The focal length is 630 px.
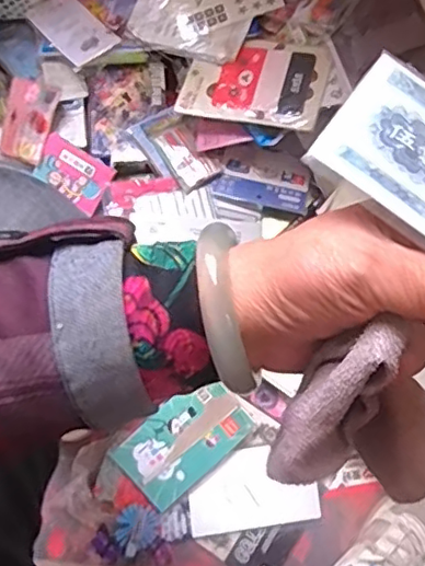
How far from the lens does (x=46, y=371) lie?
26.5 centimetres

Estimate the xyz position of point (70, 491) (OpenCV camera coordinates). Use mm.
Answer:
(-158, 233, 768)

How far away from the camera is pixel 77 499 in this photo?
769 millimetres

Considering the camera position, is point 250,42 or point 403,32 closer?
point 403,32

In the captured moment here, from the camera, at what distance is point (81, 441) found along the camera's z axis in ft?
2.493

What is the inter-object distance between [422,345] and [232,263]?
0.090 meters

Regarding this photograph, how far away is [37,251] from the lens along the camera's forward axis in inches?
10.95

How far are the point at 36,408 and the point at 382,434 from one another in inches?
6.45

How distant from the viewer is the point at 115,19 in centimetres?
82.9

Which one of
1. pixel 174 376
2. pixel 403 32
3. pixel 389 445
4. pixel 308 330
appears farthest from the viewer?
pixel 403 32

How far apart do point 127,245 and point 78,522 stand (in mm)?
585

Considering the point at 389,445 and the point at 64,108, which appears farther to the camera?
the point at 64,108

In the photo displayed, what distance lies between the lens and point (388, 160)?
239mm

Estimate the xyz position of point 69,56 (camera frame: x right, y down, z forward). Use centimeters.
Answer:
(-18.5, -29.7, 81.9)

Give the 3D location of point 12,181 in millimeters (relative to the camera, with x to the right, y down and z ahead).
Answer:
(-114, -60, 374)

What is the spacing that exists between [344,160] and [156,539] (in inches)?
24.72

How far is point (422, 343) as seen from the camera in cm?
26.6

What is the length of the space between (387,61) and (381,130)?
0.118 ft

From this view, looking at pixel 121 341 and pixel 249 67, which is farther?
pixel 249 67

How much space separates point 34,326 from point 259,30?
629mm

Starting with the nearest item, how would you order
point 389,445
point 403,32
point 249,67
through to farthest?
point 389,445
point 403,32
point 249,67

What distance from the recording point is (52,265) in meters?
0.272

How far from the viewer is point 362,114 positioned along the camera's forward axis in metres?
0.243
